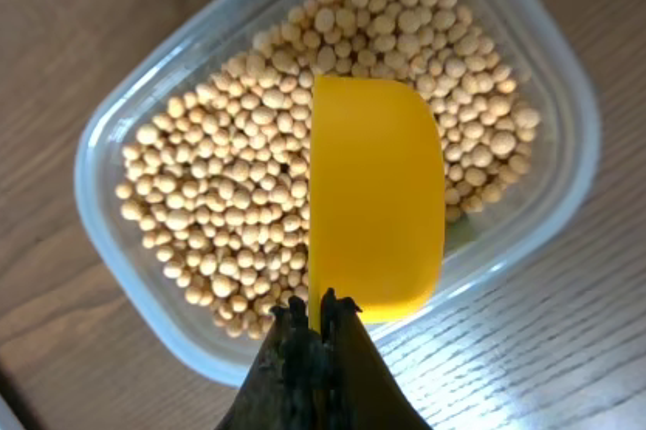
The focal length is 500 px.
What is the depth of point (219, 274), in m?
0.19
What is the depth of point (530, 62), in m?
0.15
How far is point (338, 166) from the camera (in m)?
0.10
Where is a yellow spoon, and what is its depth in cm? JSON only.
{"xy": [378, 183], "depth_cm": 10.4}
